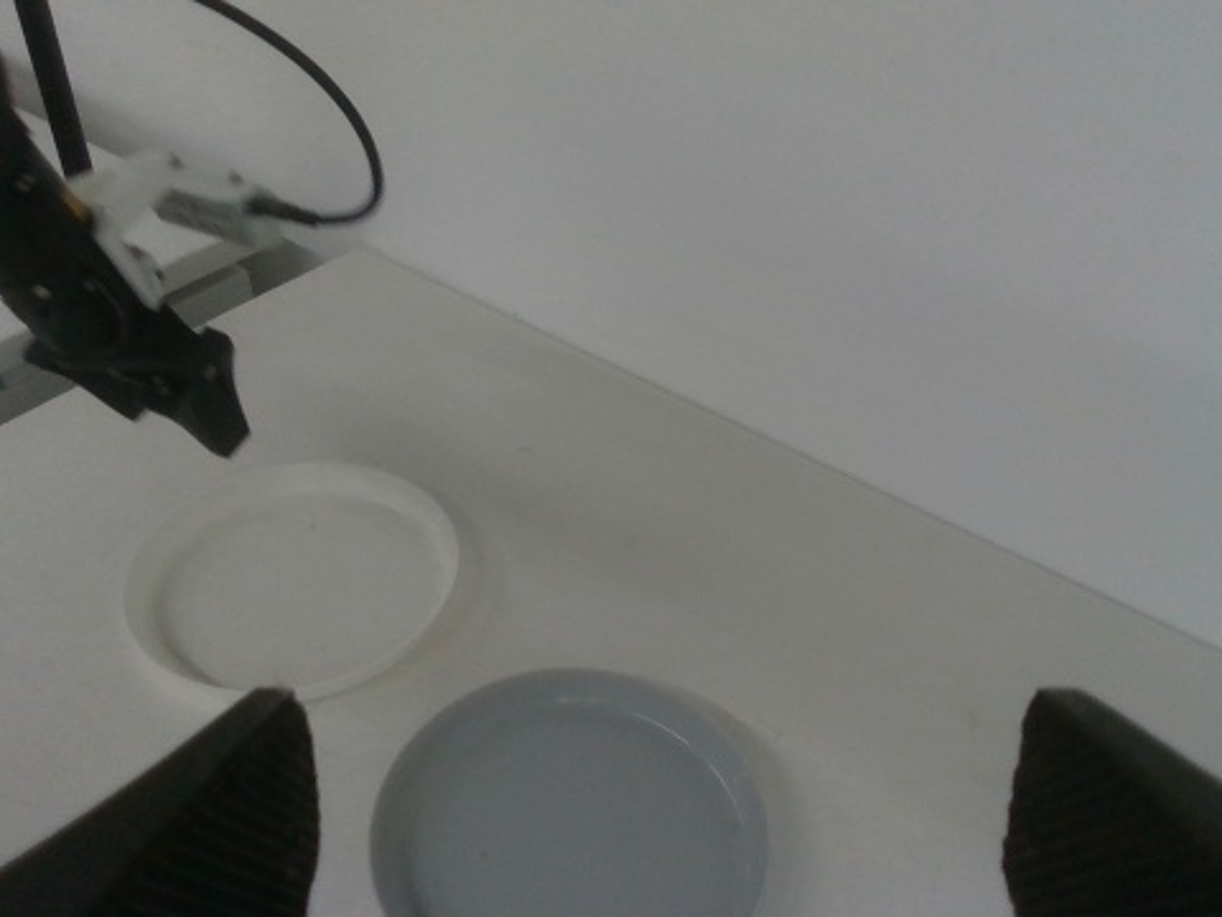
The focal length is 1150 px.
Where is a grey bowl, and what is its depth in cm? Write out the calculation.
Position in the image: (571, 816)
Edge pixels: (380, 793), (757, 793)
Size in pixels = 757 - 380 = 377 px
Physical size ≈ 18.1 cm
Depth = focal length × physical size / size in pixels = 1150 × 18.1 / 377 = 55.2 cm
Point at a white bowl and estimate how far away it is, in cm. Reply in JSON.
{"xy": [294, 584], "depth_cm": 67.5}
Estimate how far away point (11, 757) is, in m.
0.586
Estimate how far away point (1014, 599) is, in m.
0.672
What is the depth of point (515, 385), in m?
0.820
